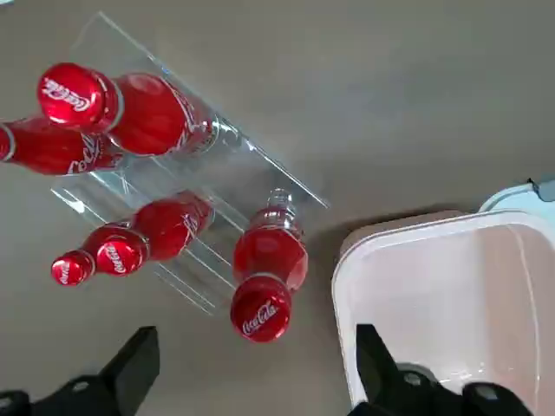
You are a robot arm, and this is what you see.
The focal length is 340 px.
Scanning upward from the bottom edge of the image, which of the red bottle near (141, 110) or the Coca-Cola bottle near (165, 225) do you hit last? the red bottle
Which way, left or right, should a helper shove the Coca-Cola bottle near (165, 225), as seen by the camera, so the gap between it and the gripper grows? left
Suppose the photo is turned upside down. Does the red bottle near (141, 110) end up nearer the top than the Coca-Cola bottle near (165, 225)? no
Does the red bottle near (141, 110) appear somewhere other than right of the photo's centre? yes
